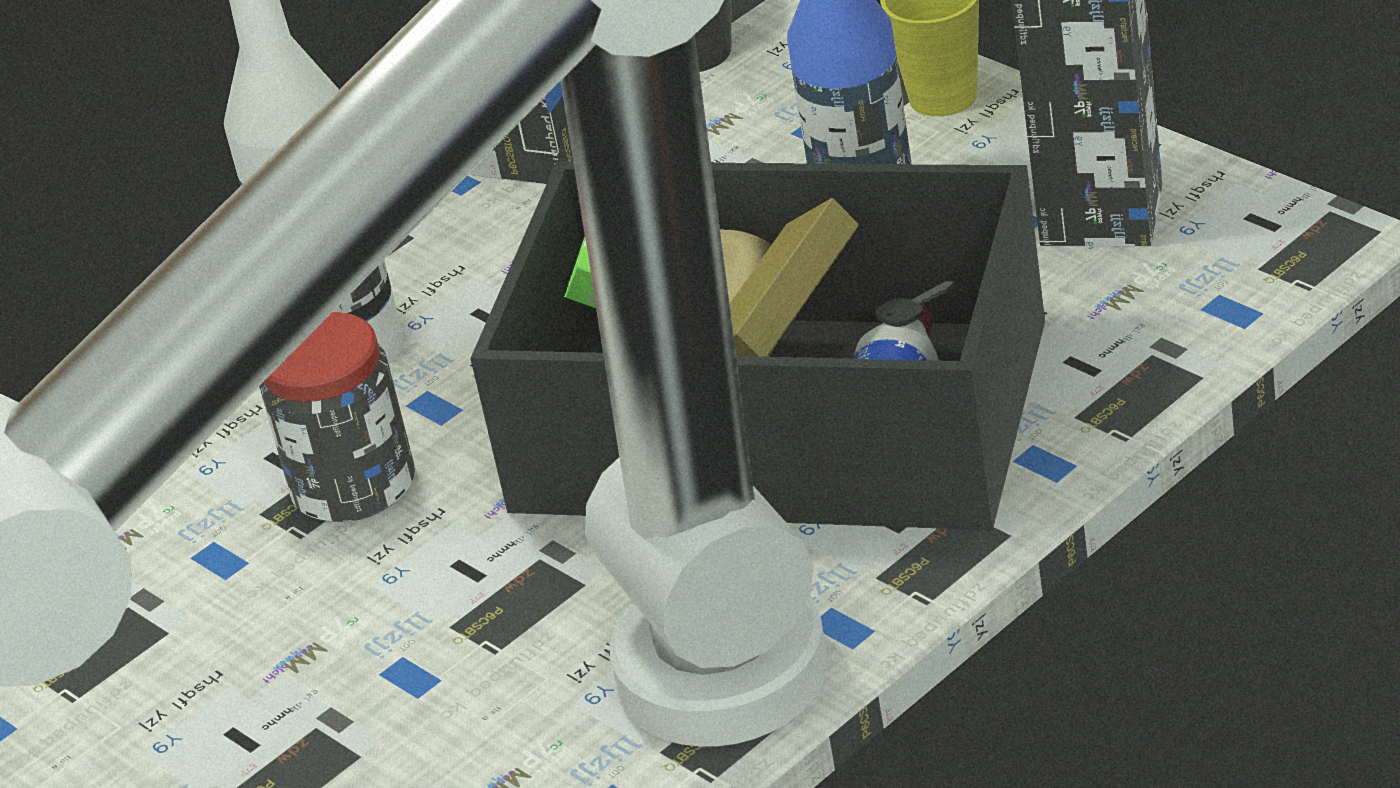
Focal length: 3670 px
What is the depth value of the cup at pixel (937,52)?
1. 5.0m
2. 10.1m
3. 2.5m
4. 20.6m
3. 2.5m
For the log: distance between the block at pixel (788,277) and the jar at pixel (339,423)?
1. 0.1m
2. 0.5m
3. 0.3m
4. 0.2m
3. 0.3m
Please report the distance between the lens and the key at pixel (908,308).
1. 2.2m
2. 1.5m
1. 2.2m
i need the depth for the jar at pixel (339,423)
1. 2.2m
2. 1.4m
1. 2.2m
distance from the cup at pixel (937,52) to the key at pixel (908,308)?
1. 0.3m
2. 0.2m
1. 0.3m
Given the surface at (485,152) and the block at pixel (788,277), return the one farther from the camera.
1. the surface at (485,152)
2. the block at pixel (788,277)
2. the block at pixel (788,277)
